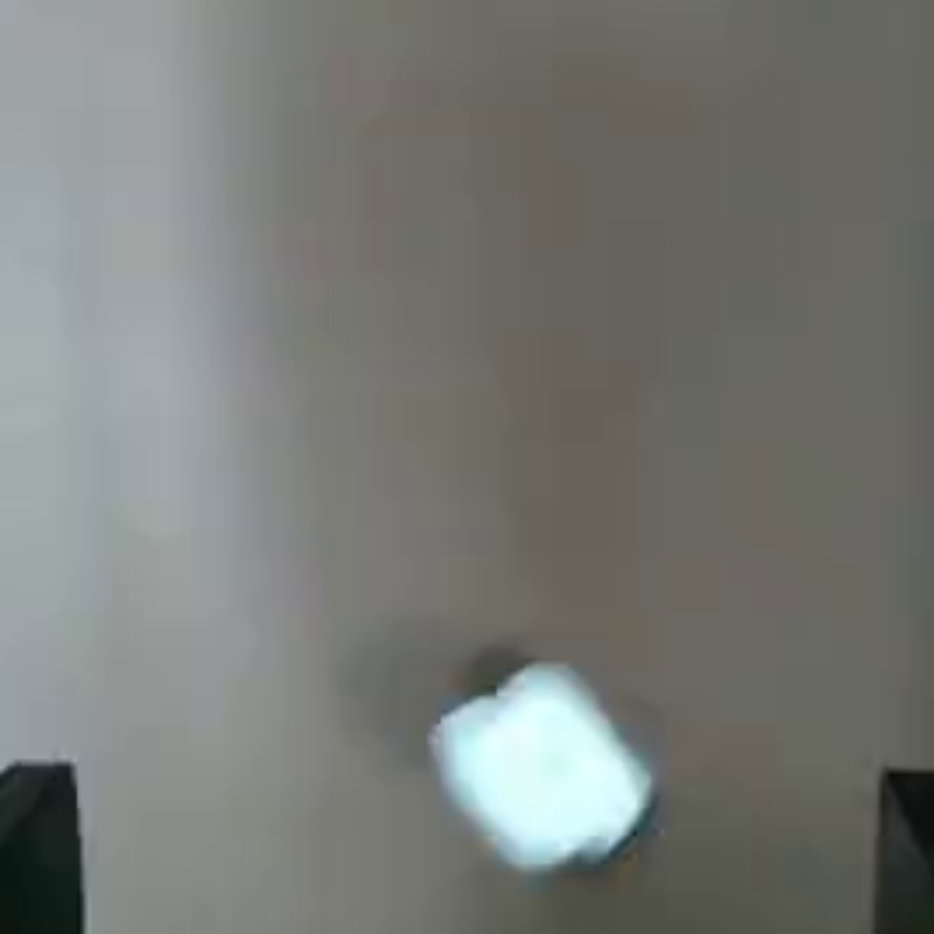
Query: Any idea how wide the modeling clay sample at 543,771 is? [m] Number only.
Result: 0.037
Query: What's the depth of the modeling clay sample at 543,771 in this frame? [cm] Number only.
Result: 29.6
